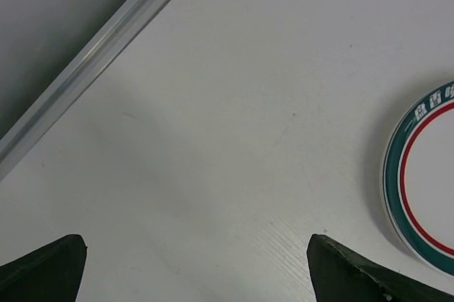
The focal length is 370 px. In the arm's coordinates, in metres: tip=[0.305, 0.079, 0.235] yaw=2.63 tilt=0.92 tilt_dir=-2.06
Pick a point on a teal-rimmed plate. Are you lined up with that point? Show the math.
Teal-rimmed plate: pixel (446, 156)
Spot straight below the gripper: (208, 225)
Gap right in the picture ≈ 0.235 m
Gap up in the picture ≈ 0.068 m
Picture right, in the arm's axes = (cos(yaw), sin(yaw)) = (cos(2.63), sin(2.63)) = (-0.872, 0.490)
Picture up, in the arm's axes = (-sin(yaw), cos(yaw)) = (-0.490, -0.872)
Move = gap right × picture right + gap up × picture up = 0.235 × (-0.872, 0.490) + 0.068 × (-0.490, -0.872) = (-0.238, 0.056) m
Target = tip + move = (0.305, 0.079) + (-0.238, 0.056) = (0.067, 0.135) m
Distance to move = √((-0.238)² + 0.056²) = 0.244 m
Lined up (within 0.02 m)? 0.244 ≥ 0.02, so no
